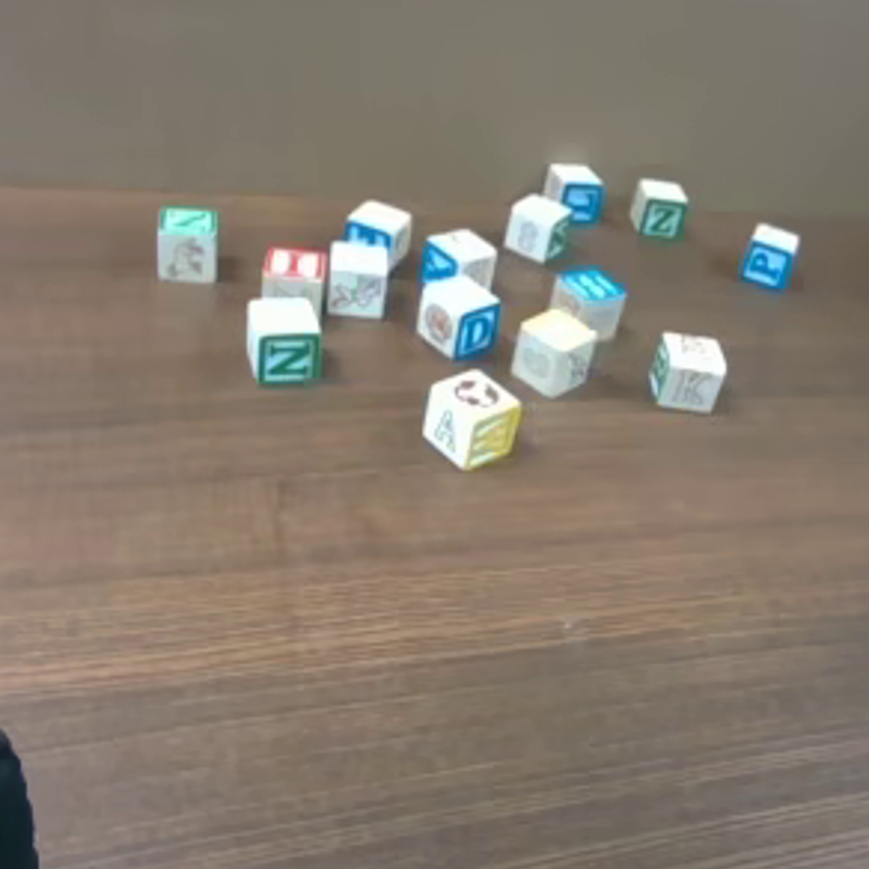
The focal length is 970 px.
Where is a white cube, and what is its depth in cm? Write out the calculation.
Location: (688, 361)
Opposite edges: (682, 409), (692, 336)
Size in pixels = √((692 − 682)² + (409 − 336)²) = 74 px
True size ≈ 3.9 cm
Depth = focal length × true size / size in pixels = 970 × 3.9 / 74 = 51.1 cm
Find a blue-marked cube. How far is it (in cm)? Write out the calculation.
Location: (456, 319)
Opposite edges: (418, 316), (498, 316)
Size in pixels = 498 − 418 = 80 px
True size ≈ 4.2 cm
Depth = focal length × true size / size in pixels = 970 × 4.2 / 80 = 50.9 cm
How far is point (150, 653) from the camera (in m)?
0.332
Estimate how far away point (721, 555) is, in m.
0.426
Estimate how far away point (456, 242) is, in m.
0.553
